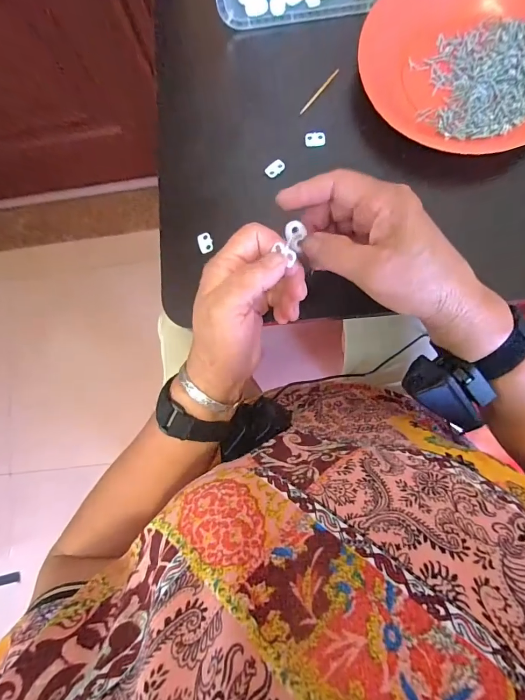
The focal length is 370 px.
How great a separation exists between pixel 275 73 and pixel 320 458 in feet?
1.209

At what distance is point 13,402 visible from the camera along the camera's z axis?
1219mm

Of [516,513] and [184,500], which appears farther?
[184,500]

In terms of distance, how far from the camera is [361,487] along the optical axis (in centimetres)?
21.3

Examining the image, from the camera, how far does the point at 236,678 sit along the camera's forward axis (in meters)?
0.143

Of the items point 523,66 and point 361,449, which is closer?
point 361,449

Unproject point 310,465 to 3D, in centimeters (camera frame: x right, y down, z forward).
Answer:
(3.1, 7.4, 23.6)

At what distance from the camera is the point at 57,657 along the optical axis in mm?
182

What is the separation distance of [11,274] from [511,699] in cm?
144.7

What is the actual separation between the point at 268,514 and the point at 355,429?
0.122 meters

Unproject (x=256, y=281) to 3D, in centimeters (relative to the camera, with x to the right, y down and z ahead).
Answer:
(-0.4, -4.5, 24.2)

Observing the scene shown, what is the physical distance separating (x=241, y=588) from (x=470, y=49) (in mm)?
480

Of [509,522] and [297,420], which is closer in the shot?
[509,522]

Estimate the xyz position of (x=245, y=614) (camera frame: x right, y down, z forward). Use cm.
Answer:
(-0.7, 11.6, 16.2)

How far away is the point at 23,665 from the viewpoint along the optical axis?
0.177 metres

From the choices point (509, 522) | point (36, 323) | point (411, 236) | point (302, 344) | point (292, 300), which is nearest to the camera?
point (509, 522)

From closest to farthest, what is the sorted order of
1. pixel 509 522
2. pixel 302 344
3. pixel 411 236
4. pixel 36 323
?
pixel 509 522 < pixel 411 236 < pixel 302 344 < pixel 36 323

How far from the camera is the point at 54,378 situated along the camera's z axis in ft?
4.242

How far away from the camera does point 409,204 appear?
0.745 ft

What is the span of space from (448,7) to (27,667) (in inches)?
21.70

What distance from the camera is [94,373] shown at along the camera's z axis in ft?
4.531

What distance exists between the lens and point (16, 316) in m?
1.213

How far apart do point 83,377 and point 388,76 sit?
1325 millimetres
